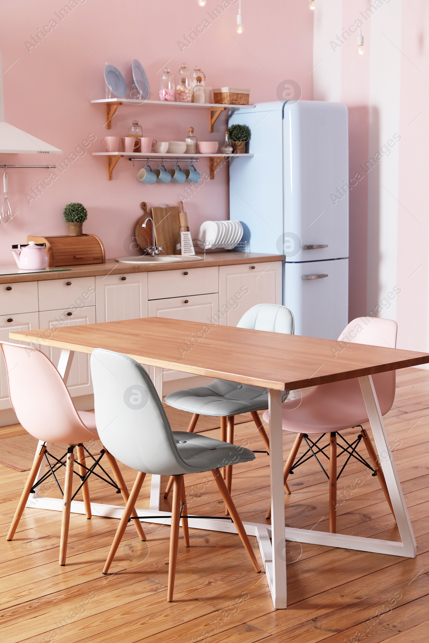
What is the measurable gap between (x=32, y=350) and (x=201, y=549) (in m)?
0.89

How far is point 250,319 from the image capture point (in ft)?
11.1

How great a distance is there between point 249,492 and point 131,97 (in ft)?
9.66

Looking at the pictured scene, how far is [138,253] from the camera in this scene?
16.9ft

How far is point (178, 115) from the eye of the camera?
5.32 metres

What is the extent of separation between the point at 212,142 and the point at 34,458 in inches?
125

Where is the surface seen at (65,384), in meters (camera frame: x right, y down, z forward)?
(-0.48, 0.20, 2.42)

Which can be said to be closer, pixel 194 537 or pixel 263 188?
pixel 194 537

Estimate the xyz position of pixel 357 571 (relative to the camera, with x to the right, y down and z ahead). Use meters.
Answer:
(0.46, 0.80, 2.39)

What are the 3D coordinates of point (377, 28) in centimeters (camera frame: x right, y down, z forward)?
(123, -221, 565)

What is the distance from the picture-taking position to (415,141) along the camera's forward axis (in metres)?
5.45

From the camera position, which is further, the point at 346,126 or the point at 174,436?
the point at 346,126

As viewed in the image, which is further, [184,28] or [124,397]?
[184,28]

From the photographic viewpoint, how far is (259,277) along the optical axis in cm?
516

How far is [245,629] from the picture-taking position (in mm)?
2053

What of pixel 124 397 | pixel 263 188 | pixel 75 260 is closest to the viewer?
pixel 124 397

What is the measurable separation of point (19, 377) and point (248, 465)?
4.43 feet

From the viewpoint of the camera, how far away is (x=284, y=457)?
3.57 metres

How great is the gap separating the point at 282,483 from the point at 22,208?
2942 millimetres

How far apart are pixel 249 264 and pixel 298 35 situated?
2.15m

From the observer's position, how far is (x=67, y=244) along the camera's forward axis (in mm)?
4560

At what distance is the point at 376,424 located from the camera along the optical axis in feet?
8.07

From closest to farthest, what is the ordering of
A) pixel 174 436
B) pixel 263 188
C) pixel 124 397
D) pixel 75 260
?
pixel 124 397 < pixel 174 436 < pixel 75 260 < pixel 263 188
